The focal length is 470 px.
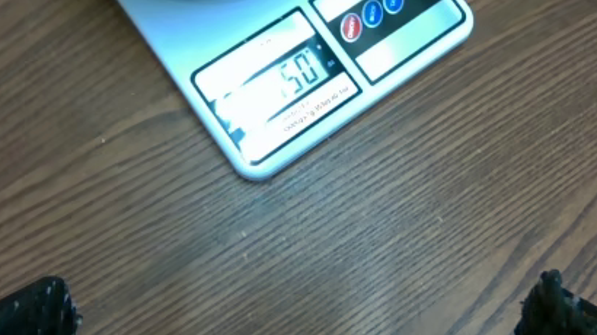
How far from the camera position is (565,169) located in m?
0.247

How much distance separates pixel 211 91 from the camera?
23.3cm

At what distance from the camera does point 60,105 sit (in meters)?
0.248

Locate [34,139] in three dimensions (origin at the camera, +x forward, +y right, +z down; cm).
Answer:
(24.4, -13.6, -1.5)

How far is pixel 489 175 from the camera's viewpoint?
245 mm

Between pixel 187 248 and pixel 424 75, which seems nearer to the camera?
pixel 187 248

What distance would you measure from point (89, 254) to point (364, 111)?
0.155 metres

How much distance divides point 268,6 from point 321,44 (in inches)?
1.33

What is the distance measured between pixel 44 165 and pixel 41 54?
0.063 m

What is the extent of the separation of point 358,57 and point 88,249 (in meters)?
0.164

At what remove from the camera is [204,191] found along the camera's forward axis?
0.240 metres

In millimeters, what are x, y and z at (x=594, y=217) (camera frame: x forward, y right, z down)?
(241, 153, 26)

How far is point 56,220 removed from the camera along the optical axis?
9.24 inches

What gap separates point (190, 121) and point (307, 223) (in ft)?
0.266

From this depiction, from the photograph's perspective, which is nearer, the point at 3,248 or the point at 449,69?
the point at 3,248

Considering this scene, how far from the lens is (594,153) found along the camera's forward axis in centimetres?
24.9

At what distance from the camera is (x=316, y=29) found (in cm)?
24.0

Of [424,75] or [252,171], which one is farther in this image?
[424,75]

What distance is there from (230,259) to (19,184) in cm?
11.3

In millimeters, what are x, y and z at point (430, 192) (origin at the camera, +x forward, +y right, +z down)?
(242, 67, 13)

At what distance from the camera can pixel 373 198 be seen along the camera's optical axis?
0.241 m
